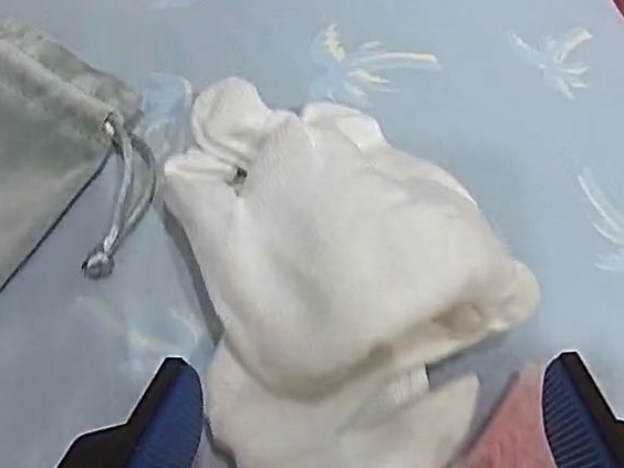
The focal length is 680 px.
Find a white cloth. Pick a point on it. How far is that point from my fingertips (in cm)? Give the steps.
Where the fingertips would meet: pixel (373, 368), depth ≈ 13.1 cm
White cloth: pixel (350, 263), depth ≈ 15.2 cm
Forward = object depth − fingertip depth = 15.2 − 13.1 = 2.1 cm
Right of the fingertips ≈ -0.5 cm
Down from the fingertips ≈ -1.8 cm
Total distance = √(forward² + right² + down²) = √(2.1² + (-0.5)² + (-1.8)²) = 2.8 cm
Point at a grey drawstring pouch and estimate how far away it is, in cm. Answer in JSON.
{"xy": [0, 134], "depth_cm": 19.6}
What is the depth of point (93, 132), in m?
0.203
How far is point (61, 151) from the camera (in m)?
0.200
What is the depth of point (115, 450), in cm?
8.6
